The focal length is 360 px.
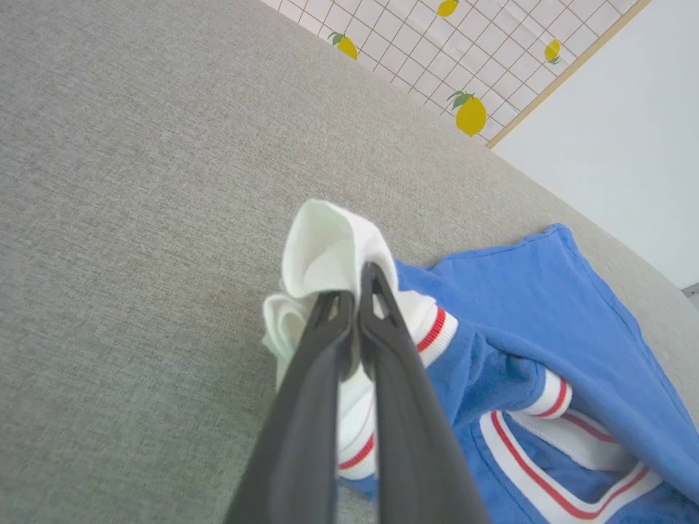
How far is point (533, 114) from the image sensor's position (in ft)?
3.356

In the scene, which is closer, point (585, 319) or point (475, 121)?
point (585, 319)

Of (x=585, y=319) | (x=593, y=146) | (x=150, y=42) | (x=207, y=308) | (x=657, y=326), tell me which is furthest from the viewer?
(x=593, y=146)

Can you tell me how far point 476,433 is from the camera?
17.9 cm

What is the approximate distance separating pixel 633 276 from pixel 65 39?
581 mm

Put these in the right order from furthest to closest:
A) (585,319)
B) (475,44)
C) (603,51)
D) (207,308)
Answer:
(603,51), (475,44), (585,319), (207,308)

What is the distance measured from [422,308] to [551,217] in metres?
0.318

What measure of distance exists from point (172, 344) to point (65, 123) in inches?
4.58

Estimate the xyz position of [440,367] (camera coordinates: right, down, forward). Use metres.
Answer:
(0.038, 0.044, 0.149)

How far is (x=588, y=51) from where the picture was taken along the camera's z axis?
716mm

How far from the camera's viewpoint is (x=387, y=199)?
243 millimetres

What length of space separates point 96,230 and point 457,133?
1.167ft

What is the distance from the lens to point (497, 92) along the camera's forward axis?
0.814m

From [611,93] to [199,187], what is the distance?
1.174 m

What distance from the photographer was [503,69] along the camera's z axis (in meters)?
0.774

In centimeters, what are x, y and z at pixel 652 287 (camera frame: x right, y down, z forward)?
(39.6, 3.3, 46.0)

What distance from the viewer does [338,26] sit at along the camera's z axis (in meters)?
0.766

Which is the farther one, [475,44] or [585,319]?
[475,44]

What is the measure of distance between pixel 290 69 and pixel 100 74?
0.136 m

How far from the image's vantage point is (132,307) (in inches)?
5.41

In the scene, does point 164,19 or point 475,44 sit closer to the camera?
point 164,19

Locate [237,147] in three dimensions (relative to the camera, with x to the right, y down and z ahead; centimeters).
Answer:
(-6.4, -6.6, 19.9)

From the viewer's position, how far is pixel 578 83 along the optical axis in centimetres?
93.3
